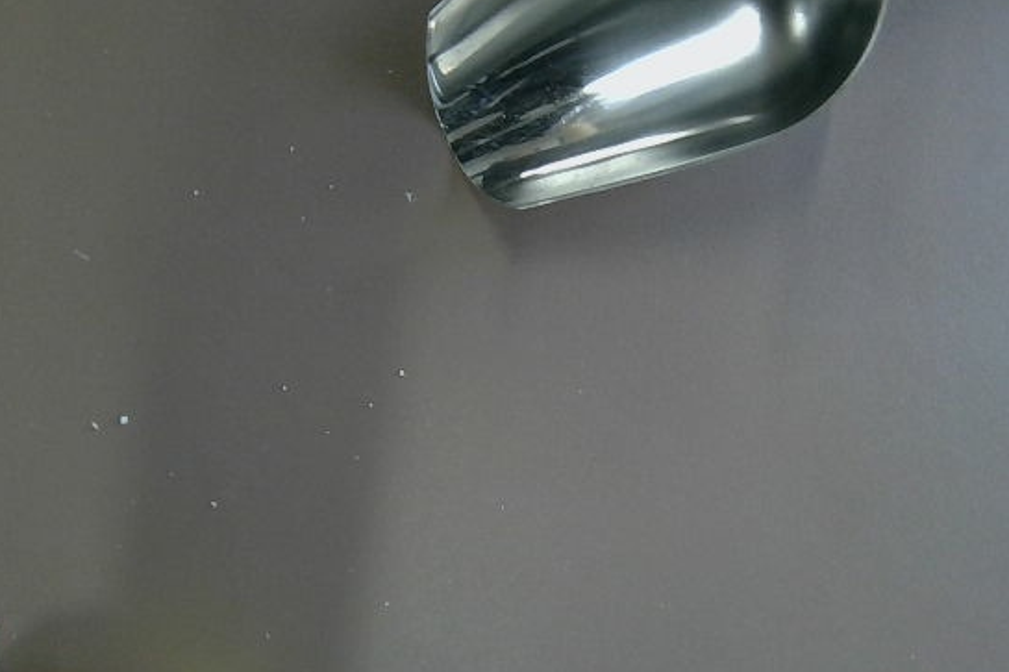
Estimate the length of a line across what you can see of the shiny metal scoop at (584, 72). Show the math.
Real size ≈ 13.5 cm
Endpoints: (426, 72), (850, 72)
Size in the image = 850 - 426 = 424 px
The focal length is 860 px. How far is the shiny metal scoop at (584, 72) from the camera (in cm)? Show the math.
Distance from the camera = focal length * real size / size in the image = 860 * 13.5 / 424 = 27.4 cm
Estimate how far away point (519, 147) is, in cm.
28.9
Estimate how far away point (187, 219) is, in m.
0.305
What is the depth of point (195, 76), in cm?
30.0
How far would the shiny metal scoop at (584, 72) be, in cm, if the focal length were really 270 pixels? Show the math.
Distance from the camera = focal length * real size / size in the image = 270 * 13.5 / 424 = 8.6 cm
